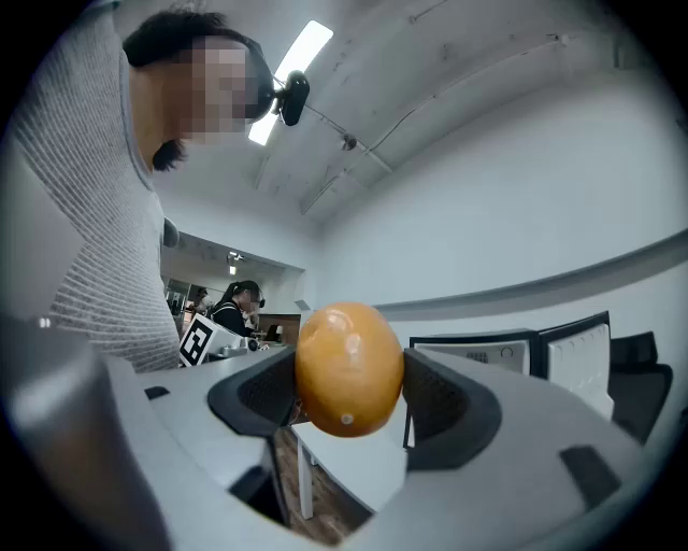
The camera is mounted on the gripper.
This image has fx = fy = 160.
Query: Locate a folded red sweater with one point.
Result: folded red sweater not found
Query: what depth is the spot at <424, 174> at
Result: 4.8 feet
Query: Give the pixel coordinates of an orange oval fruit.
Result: <350, 369>
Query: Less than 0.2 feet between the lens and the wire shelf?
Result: not in the image
